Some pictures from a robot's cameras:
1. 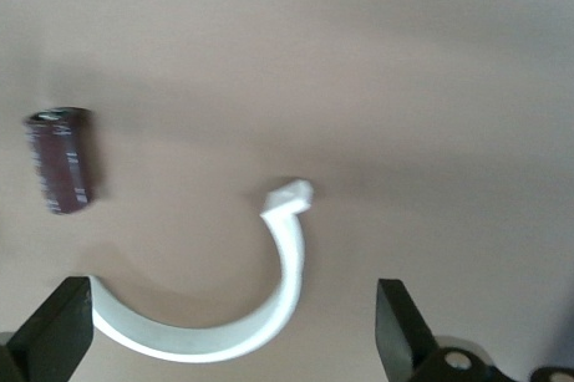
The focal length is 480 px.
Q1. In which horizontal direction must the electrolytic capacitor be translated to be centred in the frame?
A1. right

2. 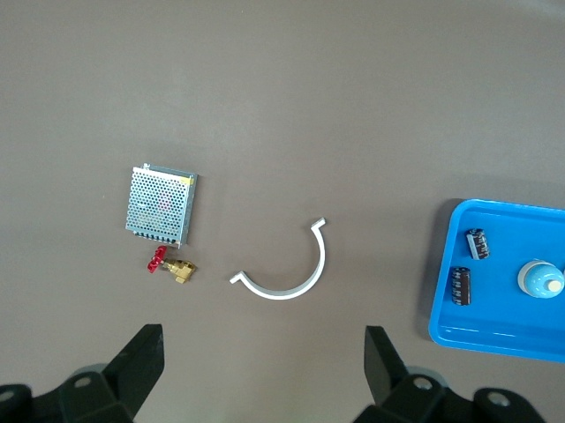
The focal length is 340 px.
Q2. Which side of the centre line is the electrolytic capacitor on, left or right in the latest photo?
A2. right

